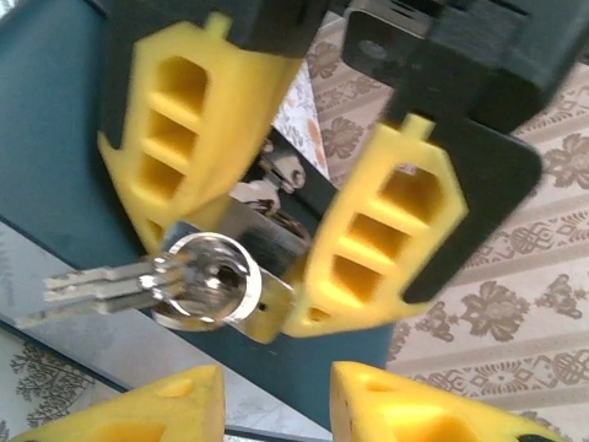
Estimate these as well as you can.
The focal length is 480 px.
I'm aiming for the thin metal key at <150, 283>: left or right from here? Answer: Left.
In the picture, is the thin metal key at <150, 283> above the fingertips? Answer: Yes.
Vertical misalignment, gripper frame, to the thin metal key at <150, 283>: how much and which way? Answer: Up: 1.9 cm.
